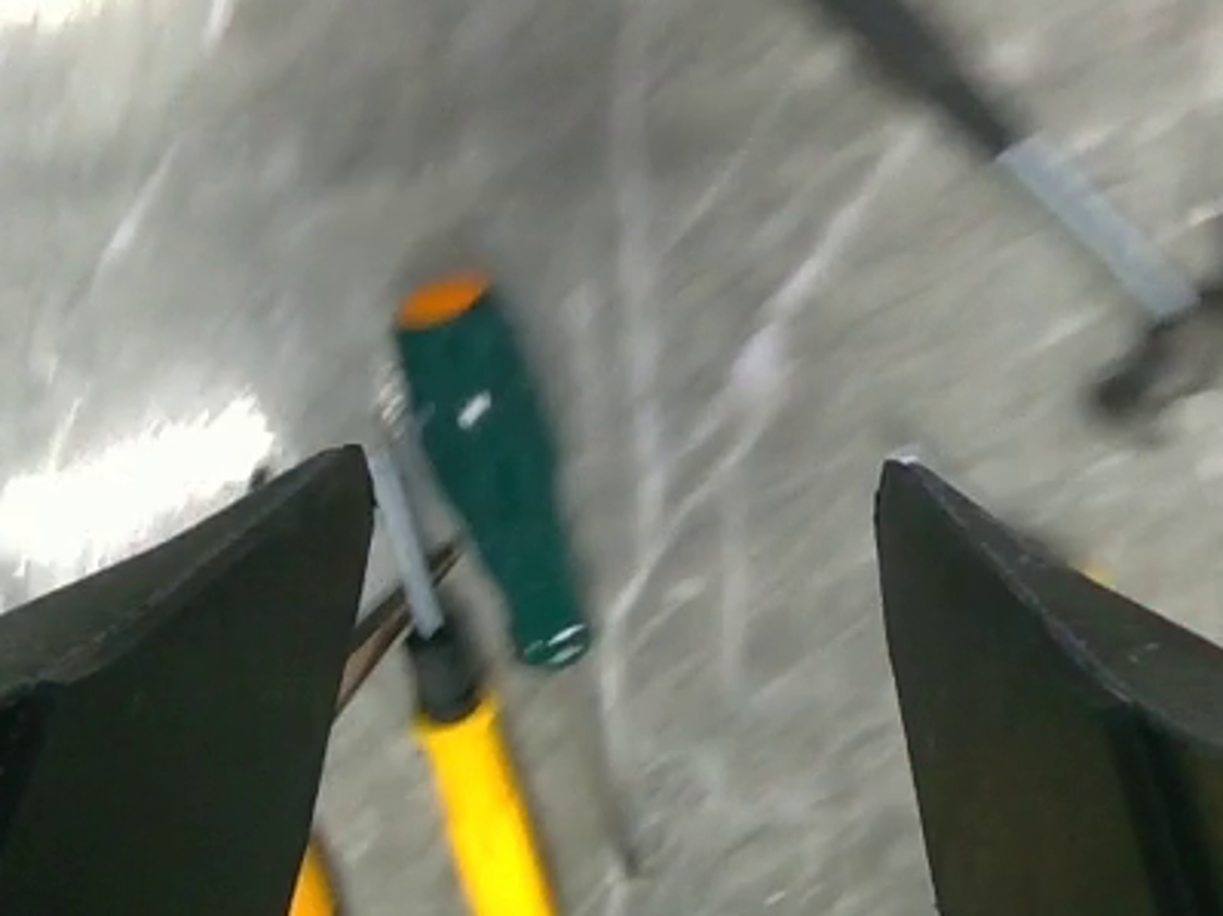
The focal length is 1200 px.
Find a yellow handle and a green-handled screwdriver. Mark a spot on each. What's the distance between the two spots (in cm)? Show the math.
Yellow handle: at (485, 822), depth ≈ 26.3 cm
Green-handled screwdriver: at (479, 424), depth ≈ 23.2 cm
Offset across the image ≈ 9.0 cm
Depth offset = 26.3 − 23.2 = 3.1 cm
Straight-line distance = √(offset across the image² + depth offset²) = √(9.0² + 3.1²) = 9.5 cm
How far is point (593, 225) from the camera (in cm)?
24.9
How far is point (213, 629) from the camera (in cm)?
9.9
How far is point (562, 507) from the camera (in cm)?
26.2
